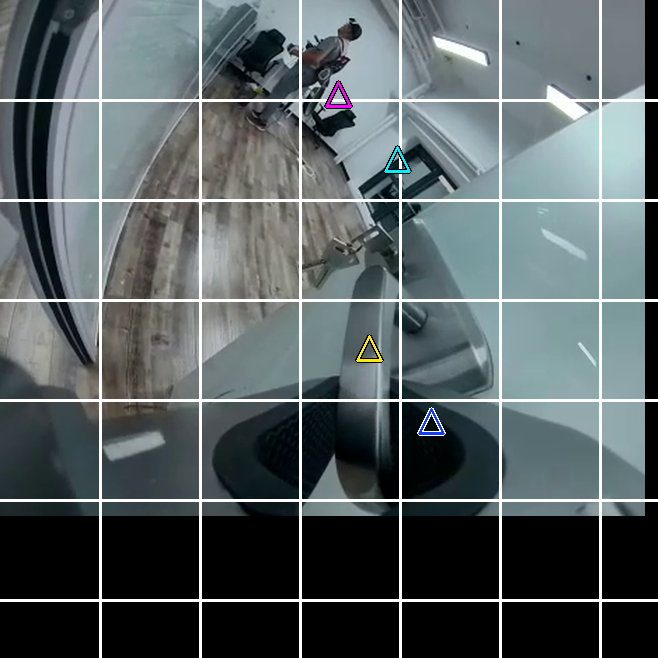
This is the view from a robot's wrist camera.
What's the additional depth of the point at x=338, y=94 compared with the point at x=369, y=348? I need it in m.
3.14 m

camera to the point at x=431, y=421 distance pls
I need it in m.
0.04 m

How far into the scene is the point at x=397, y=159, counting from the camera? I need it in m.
3.67 m

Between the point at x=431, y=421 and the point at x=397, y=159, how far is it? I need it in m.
4.32 m

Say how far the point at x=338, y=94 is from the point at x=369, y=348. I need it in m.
4.23 m

